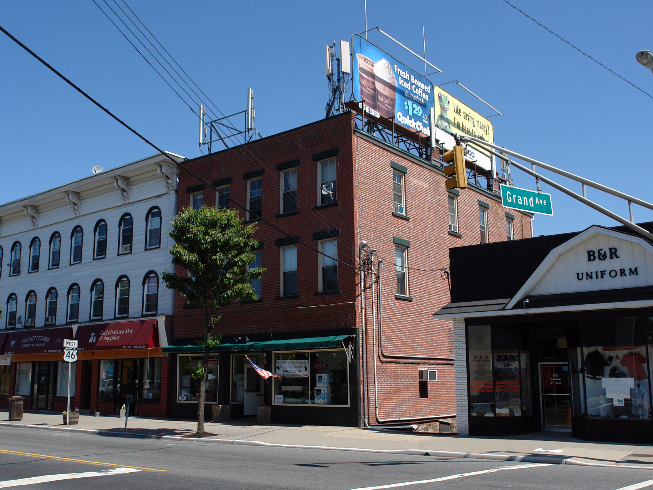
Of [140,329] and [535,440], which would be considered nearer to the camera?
[535,440]

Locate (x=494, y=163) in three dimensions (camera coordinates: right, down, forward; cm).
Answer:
(432, -209, 1563)

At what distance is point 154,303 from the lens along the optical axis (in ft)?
92.4

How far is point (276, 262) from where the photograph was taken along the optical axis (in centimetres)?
2400

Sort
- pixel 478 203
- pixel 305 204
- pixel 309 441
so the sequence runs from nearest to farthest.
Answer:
pixel 309 441, pixel 305 204, pixel 478 203

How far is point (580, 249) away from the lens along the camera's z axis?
16.7 metres

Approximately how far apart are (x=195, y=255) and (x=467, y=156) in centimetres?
1642

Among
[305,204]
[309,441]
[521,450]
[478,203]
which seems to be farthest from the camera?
[478,203]

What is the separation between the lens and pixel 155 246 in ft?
93.6

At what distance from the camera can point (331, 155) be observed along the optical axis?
75.1 feet

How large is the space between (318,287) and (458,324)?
5.96 meters

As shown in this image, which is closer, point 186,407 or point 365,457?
point 365,457

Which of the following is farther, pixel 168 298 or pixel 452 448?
pixel 168 298

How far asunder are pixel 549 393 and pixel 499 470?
7.63m

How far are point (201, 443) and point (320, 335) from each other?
5865 mm

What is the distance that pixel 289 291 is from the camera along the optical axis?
2364 centimetres

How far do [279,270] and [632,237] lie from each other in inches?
504

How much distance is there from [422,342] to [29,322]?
2337cm

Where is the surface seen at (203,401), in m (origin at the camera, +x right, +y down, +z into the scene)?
(-4.04, 5.17, 19.71)

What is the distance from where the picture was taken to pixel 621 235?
15901 mm

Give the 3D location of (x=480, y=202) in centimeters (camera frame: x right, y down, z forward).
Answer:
(765, -210, 3019)

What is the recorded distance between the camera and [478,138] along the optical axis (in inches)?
1309

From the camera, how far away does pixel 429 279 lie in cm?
2563
